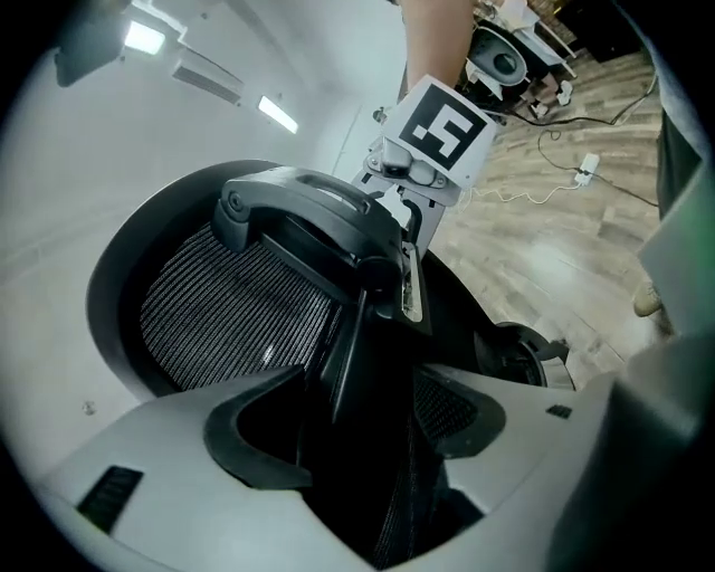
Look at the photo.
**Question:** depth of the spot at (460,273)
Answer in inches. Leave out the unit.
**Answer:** 70.7

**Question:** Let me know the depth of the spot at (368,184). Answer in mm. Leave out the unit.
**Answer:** 186

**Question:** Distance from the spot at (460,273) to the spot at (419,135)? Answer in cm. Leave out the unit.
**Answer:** 203.4

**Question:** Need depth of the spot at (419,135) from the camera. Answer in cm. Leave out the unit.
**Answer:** 11.8

